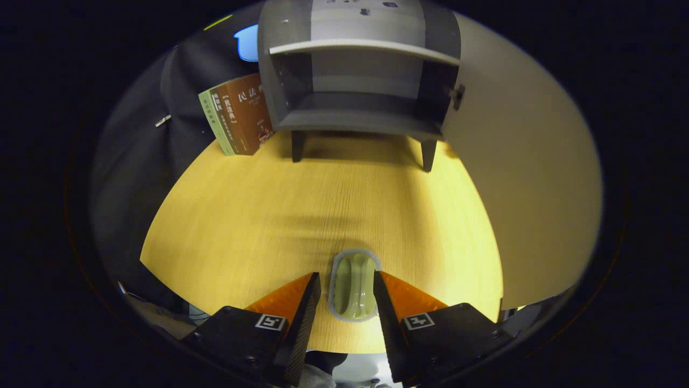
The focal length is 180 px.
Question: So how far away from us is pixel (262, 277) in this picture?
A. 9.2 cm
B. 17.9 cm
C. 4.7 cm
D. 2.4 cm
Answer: A.

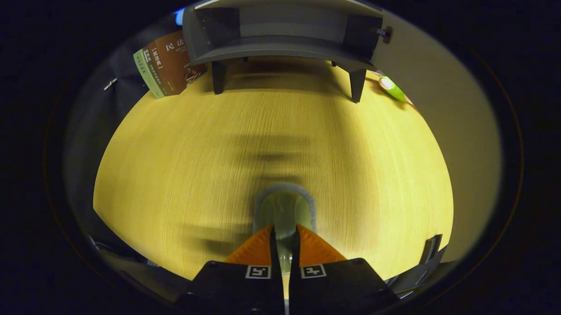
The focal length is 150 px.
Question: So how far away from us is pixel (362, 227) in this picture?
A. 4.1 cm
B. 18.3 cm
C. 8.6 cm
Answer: B.

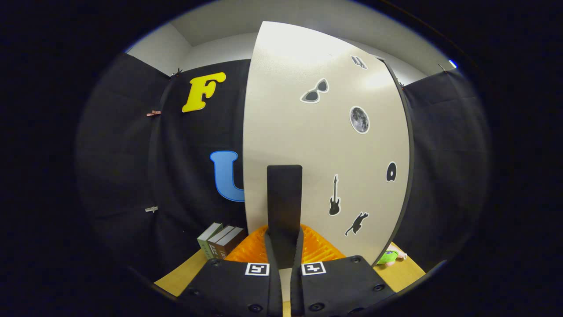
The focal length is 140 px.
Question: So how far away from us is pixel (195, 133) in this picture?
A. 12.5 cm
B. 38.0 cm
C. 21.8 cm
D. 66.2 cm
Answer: D.

